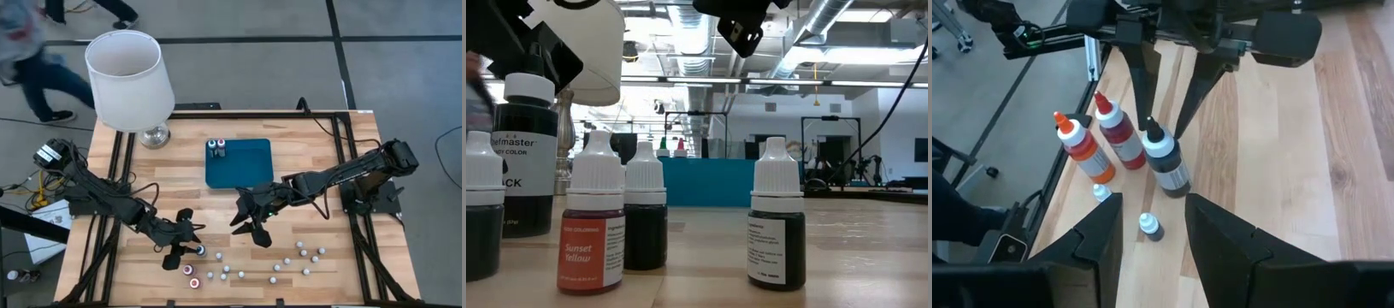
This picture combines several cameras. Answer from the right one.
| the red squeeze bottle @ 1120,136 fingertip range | 20.1cm |
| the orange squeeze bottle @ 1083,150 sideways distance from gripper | 6.0cm to the left |
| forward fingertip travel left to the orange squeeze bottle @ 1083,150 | 19.3cm |
